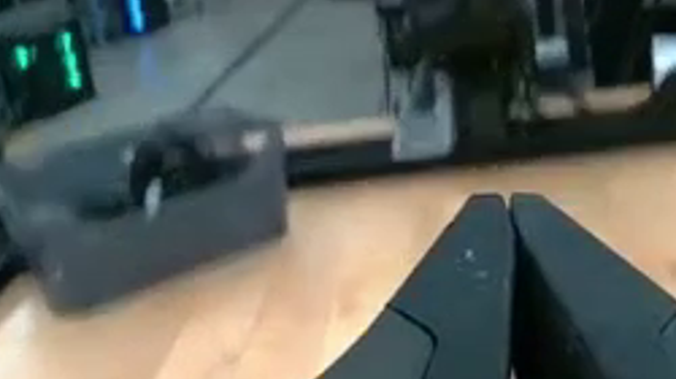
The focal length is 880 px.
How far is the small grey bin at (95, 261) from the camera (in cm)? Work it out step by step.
Physical size ≈ 18.5 cm
Edges: (17, 245), (283, 164)
Apparent size = √((283 - 17)² + (245 - 164)²) = 278 px
Distance from the camera = focal length × physical size / apparent size = 880 × 18.5 / 278 = 58.6 cm
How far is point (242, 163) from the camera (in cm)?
68.5
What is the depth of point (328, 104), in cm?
393.6
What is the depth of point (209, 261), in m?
0.62
